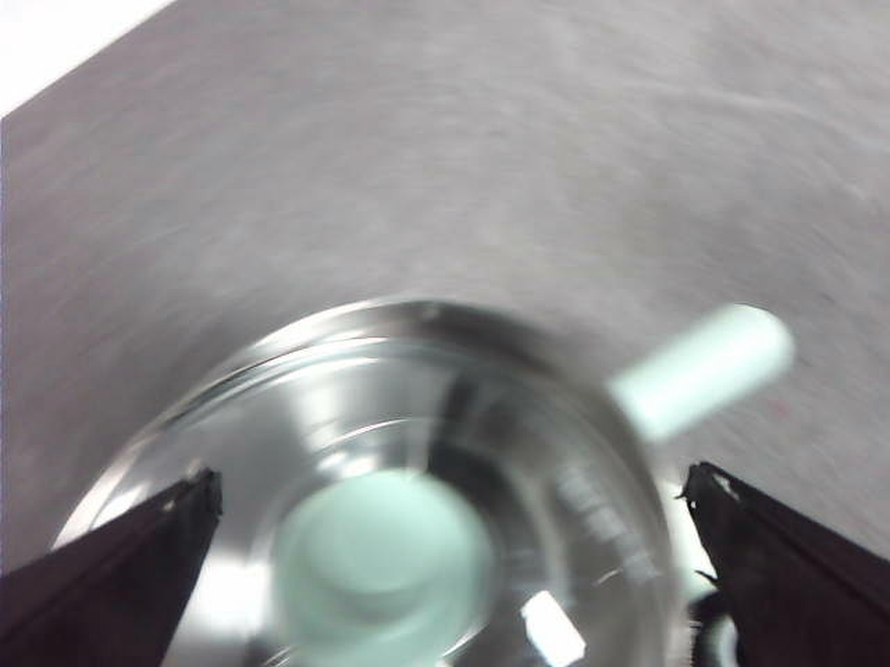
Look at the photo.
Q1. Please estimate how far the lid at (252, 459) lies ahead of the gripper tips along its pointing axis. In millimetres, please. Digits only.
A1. 69

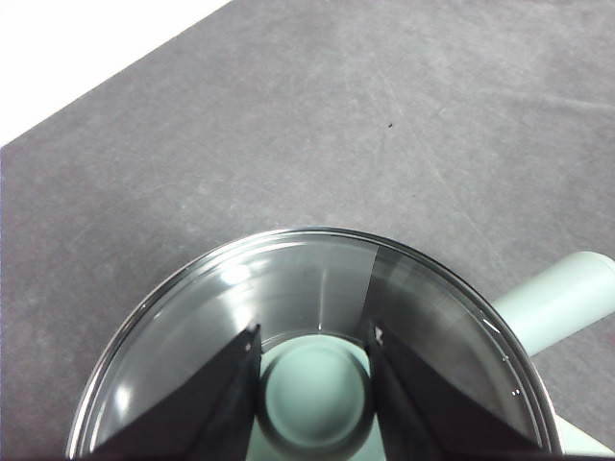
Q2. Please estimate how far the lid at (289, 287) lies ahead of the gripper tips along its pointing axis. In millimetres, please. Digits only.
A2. 67

